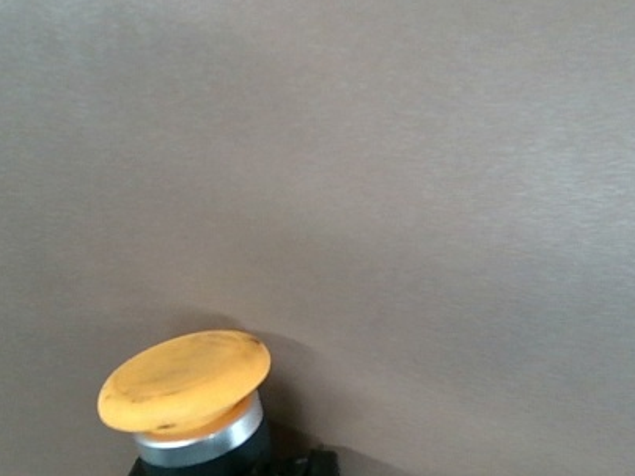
[INFO] lens-to-orange-yellow-capped button at (186, 387) distance: 12.0 cm
[INFO] lens-to-surface at (184, 310) distance: 14.6 cm
[INFO] lens-to-surface at (195, 253) distance: 14.3 cm
[INFO] lens-to-surface at (286, 30) distance: 13.5 cm
[INFO] lens-to-surface at (486, 79) distance: 13.8 cm
